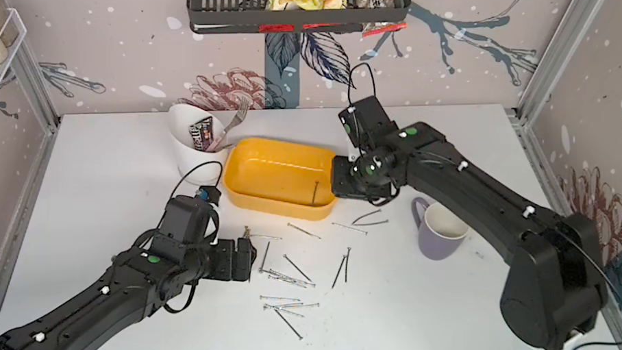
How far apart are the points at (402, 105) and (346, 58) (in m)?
0.198
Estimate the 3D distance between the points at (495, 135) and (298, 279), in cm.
63.6
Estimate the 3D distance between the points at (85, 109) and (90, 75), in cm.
10.3
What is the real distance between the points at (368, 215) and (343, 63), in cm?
37.5
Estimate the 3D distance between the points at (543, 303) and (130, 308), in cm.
44.3
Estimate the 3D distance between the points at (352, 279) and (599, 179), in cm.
55.4
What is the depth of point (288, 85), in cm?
123.5
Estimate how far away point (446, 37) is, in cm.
115.5
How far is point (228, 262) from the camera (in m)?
0.779
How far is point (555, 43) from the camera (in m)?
1.111
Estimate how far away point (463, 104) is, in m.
1.258
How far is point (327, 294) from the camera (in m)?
0.935
